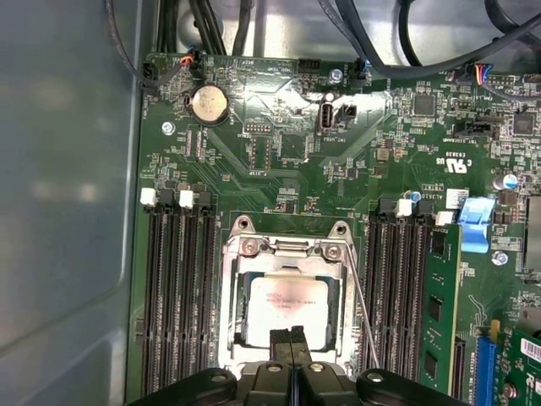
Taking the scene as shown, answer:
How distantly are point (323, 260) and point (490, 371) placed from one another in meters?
0.109

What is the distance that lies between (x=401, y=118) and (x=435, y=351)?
0.127 m

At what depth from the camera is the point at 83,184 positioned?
0.470 feet

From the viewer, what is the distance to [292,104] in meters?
0.192

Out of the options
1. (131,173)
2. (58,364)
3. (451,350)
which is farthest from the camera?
(131,173)

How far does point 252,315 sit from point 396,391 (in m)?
0.098

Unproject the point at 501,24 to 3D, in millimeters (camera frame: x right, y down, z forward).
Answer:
(126, -98, 180)

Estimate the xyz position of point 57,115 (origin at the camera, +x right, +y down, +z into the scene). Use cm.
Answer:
(-7.8, -3.4, 12.3)

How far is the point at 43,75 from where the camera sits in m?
0.114

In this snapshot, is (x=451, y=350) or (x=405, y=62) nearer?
(x=451, y=350)

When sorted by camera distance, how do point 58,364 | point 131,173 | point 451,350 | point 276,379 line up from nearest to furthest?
point 276,379 < point 58,364 < point 451,350 < point 131,173

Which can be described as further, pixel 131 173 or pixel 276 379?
pixel 131 173

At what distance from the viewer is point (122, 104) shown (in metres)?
0.174

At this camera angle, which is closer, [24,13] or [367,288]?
[24,13]

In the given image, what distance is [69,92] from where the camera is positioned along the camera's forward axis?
0.129 metres

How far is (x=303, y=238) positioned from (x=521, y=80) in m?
0.156

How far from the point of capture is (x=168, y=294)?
190 millimetres

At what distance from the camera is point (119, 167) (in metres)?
0.176

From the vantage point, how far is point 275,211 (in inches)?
7.55

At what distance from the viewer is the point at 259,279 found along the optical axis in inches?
7.23

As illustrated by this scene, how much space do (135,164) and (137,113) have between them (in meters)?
0.029

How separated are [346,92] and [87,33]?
132 millimetres

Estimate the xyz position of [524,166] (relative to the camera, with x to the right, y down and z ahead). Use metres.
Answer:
(0.148, -0.023, 0.191)
